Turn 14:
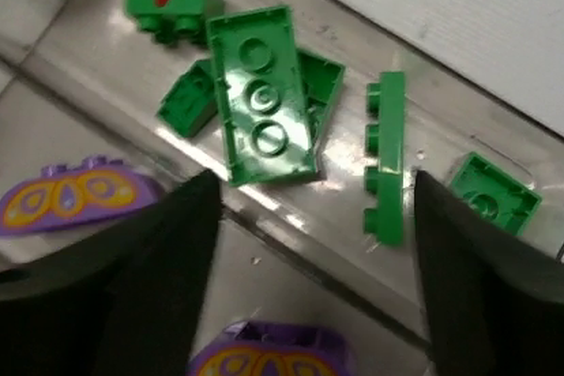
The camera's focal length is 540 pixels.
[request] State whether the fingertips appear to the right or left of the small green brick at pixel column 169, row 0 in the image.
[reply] right
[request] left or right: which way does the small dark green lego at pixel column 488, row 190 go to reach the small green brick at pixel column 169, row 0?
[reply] left
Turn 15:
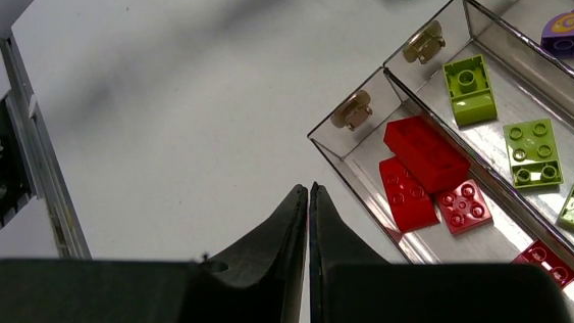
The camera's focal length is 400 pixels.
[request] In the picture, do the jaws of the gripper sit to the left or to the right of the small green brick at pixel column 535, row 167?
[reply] left
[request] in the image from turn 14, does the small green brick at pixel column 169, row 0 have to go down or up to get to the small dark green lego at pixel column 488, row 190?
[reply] down
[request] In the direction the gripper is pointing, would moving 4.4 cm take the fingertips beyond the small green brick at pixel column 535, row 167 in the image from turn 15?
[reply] no
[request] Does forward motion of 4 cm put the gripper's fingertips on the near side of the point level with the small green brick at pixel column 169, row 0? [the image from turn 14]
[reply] yes
